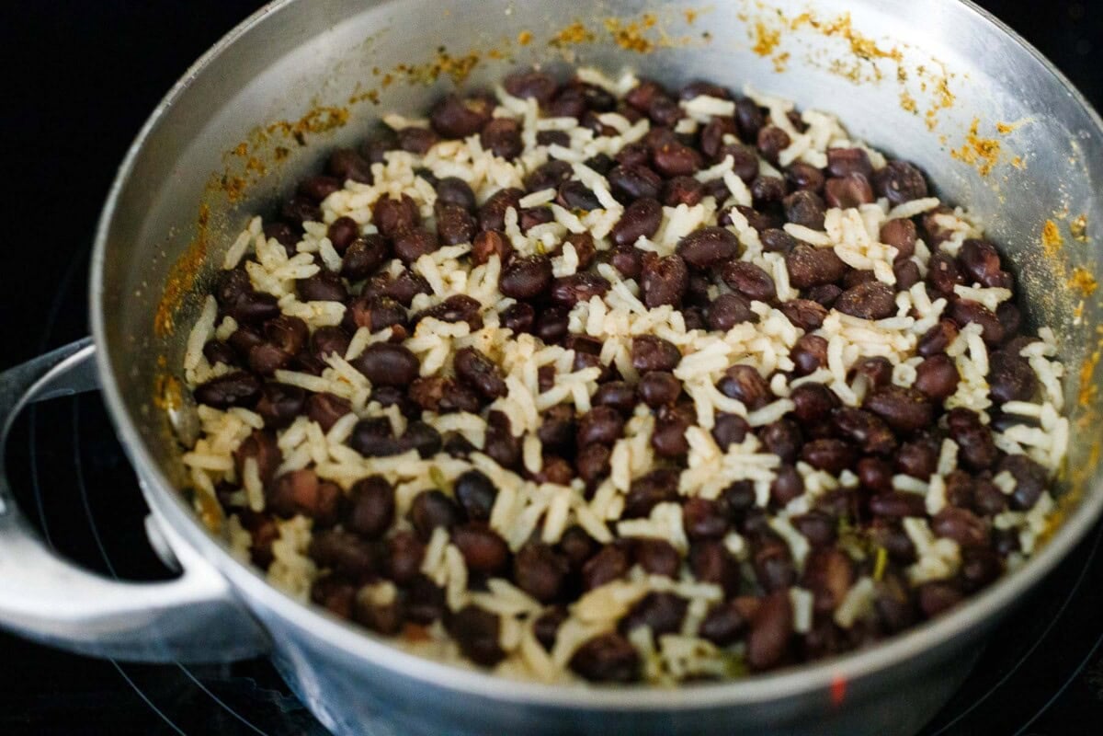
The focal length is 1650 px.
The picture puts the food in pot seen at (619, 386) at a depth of thirty-seven centimetres.
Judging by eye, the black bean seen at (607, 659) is thirty-two centimetres from the camera.
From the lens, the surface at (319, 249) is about forty-one centimetres away.
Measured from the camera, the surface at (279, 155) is forty-two centimetres away.
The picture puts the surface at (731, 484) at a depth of thirty-six centimetres.
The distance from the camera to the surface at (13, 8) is forty-four centimetres.
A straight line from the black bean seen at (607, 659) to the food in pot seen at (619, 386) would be seven centimetres long.
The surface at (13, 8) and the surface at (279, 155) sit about nine centimetres from each other.
